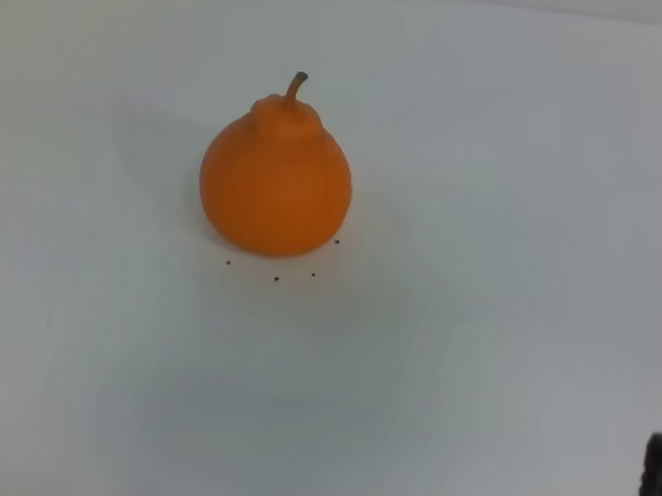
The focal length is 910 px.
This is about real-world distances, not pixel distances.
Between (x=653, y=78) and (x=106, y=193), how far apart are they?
0.369 m

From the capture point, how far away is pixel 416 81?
1.985 ft

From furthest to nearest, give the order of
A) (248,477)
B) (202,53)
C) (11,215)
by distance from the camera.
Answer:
1. (202,53)
2. (11,215)
3. (248,477)

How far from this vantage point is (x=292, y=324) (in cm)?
46.5

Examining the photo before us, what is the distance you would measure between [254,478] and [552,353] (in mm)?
167

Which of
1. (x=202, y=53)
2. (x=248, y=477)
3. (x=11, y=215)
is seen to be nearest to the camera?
(x=248, y=477)

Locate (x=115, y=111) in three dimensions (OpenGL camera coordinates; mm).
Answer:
(-133, 85, -560)

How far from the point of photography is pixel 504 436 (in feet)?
1.423

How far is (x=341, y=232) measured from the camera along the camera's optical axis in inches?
20.12

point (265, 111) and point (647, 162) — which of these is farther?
point (647, 162)

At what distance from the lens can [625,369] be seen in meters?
0.466

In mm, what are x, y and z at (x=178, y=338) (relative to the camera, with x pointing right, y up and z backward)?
(-76, -45, -452)

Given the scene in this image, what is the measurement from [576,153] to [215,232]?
0.230 m

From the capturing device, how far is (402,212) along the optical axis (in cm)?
52.5

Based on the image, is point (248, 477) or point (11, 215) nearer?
point (248, 477)

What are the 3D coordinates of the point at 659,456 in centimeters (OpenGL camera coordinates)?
(4.0, -2.6, -11.5)

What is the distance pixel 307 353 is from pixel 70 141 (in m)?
0.203

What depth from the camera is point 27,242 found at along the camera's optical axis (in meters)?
0.484

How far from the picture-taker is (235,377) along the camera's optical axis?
44.0 cm

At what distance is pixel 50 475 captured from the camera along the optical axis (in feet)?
1.299

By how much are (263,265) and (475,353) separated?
0.121 meters

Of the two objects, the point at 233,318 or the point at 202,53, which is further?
the point at 202,53

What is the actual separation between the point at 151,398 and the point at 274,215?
0.110 m
